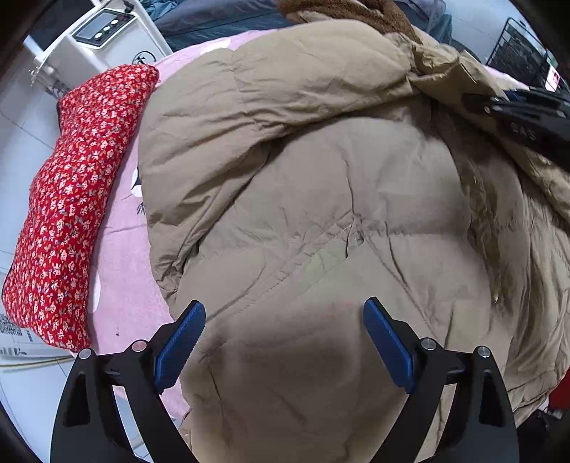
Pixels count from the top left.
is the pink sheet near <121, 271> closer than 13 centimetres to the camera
Nope.
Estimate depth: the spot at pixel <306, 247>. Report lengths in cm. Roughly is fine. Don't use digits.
Sixteen centimetres.
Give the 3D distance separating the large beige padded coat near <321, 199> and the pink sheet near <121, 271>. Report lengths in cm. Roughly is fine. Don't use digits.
Twenty-six centimetres.
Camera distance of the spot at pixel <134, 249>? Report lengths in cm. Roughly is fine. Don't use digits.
Twenty-three centimetres.
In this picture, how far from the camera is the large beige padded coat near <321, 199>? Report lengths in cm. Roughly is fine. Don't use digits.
Sixteen centimetres.
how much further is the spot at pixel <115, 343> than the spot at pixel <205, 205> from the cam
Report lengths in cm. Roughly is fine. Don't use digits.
Four centimetres.
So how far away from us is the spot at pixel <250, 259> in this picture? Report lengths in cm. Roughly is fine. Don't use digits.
Sixteen centimetres.
